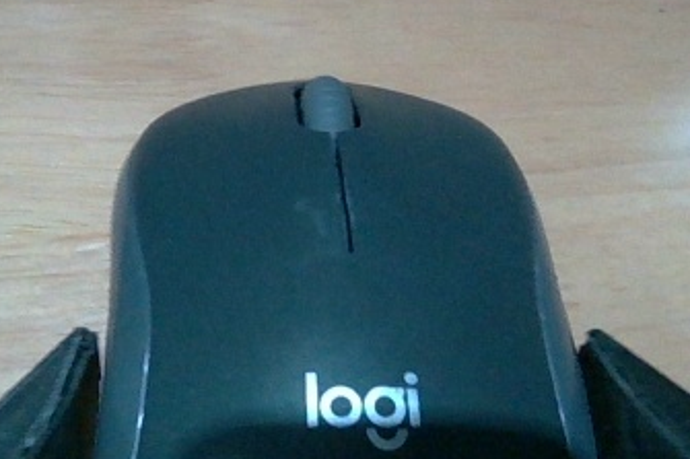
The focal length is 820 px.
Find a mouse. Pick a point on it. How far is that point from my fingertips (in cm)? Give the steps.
Where the fingertips would meet: at (328, 362), depth ≈ 10.0 cm
Mouse: at (349, 457), depth ≈ 7.9 cm
Forward = object depth − fingertip depth = 7.9 − 10.0 = -2.1 cm
Right of the fingertips ≈ 0.0 cm
Down from the fingertips ≈ 0.5 cm
Total distance = √(forward² + right² + down²) = √((-2.1)² + 0.0² + 0.5²) = 2.2 cm
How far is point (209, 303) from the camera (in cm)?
8.9
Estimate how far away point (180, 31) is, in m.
0.163
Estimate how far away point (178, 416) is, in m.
0.082
